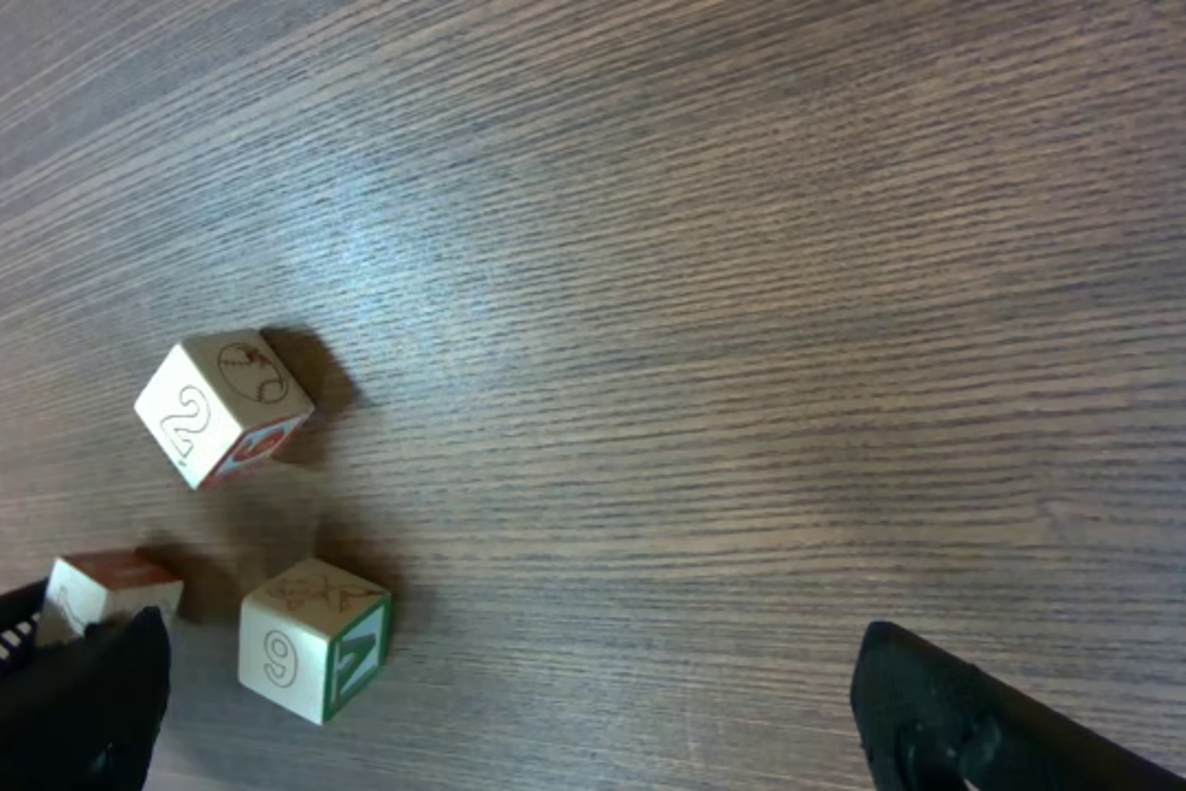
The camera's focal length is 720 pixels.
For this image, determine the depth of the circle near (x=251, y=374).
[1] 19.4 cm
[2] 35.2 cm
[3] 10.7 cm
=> 1
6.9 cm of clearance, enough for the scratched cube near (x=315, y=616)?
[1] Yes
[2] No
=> 1
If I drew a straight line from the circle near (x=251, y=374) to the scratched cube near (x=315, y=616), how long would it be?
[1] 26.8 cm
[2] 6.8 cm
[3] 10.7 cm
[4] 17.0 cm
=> 2
